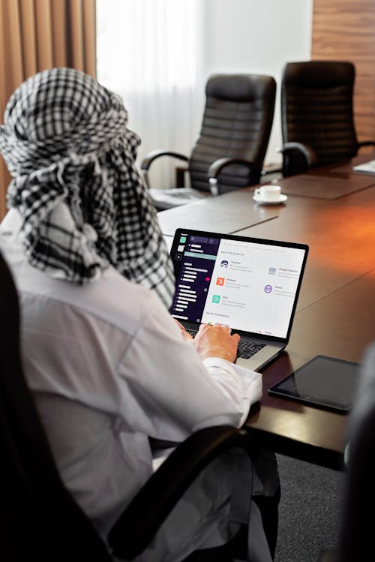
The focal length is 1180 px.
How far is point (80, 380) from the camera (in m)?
2.355
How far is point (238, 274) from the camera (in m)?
3.054
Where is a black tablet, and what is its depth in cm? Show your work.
Location: (321, 384)
Opposite edges: (268, 389), (358, 380)
Size in the image = √((358 − 268)² + (389 − 380)²) = 90 px
Actual size ≈ 21.1 cm
Depth = focal length × actual size / size in the image = 1180 × 21.1 / 90 = 276.6 cm
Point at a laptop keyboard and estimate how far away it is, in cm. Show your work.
Location: (242, 347)
Opposite edges: (186, 330), (258, 350)
Size in the image = √((258 − 186)² + (350 − 330)²) = 75 px
Actual size ≈ 18.8 cm
Depth = focal length × actual size / size in the image = 1180 × 18.8 / 75 = 295.8 cm
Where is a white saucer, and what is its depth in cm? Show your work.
Location: (271, 202)
Opposite edges: (254, 200), (286, 199)
Size in the image = √((286 − 254)² + (200 − 199)²) = 32 px
Actual size ≈ 13.3 cm
Depth = focal length × actual size / size in the image = 1180 × 13.3 / 32 = 490.4 cm
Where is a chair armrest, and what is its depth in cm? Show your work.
Location: (171, 487)
Opposite edges: (112, 551), (229, 427)
Size in the image = √((229 − 112)² + (551 − 427)²) = 170 px
Actual size ≈ 34.5 cm
Depth = focal length × actual size / size in the image = 1180 × 34.5 / 170 = 239.5 cm
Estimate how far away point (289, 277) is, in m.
2.987
